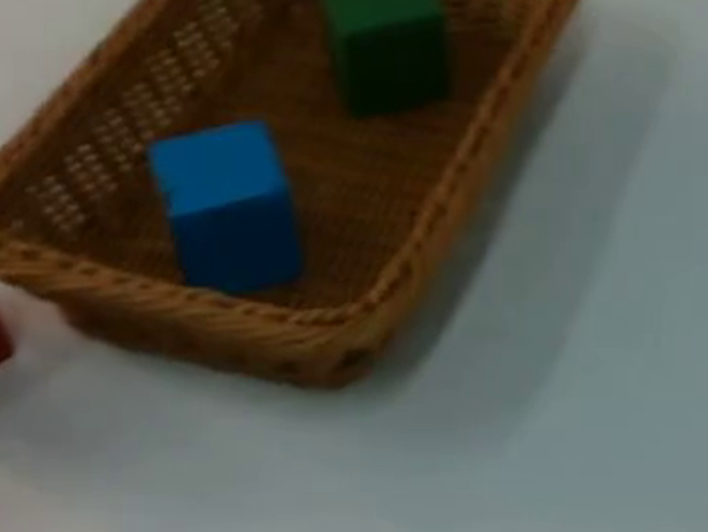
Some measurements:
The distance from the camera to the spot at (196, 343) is 0.488 meters.
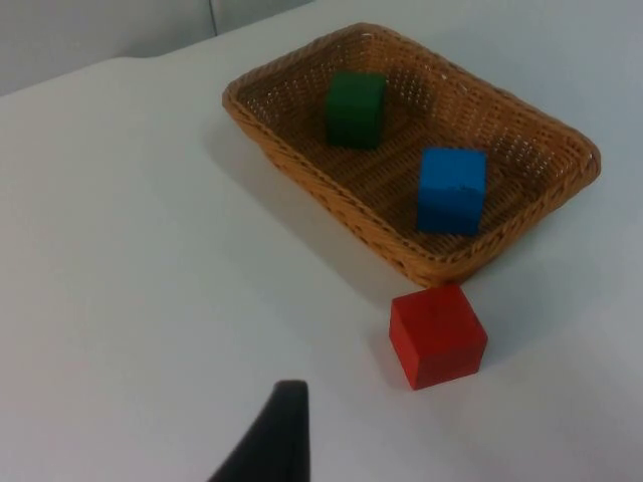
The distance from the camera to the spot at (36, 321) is 0.473 meters.
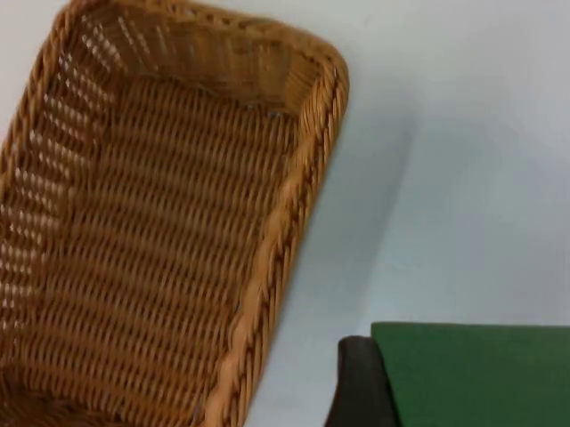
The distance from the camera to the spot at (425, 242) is 0.360 meters.
